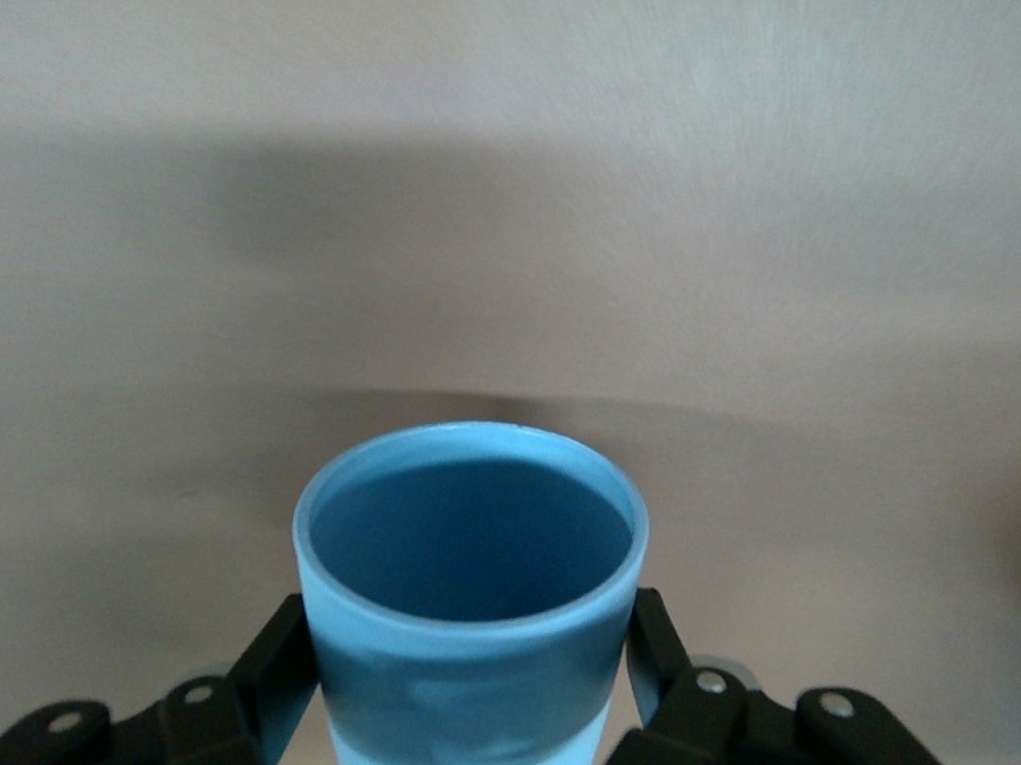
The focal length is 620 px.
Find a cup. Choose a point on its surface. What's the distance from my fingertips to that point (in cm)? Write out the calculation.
Where the fingertips would meet: at (473, 609), depth ≈ 16.4 cm
Cup: at (469, 550), depth ≈ 17.9 cm
Forward = object depth − fingertip depth = 17.9 − 16.4 = 1.5 cm
Right of the fingertips ≈ -0.2 cm
Down from the fingertips ≈ -1.2 cm
Total distance = √(forward² + right² + down²) = √(1.5² + (-0.2)² + (-1.2)²) = 1.9 cm
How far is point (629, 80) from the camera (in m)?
0.16
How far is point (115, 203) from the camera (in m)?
0.18
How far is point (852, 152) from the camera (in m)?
0.17
